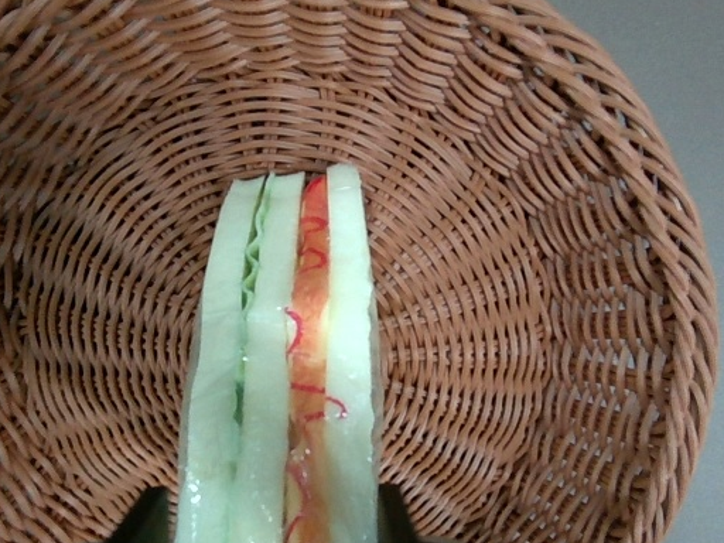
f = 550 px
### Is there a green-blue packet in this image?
No

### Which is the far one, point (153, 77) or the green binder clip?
Not in frame

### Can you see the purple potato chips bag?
No

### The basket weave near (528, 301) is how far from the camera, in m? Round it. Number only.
0.22

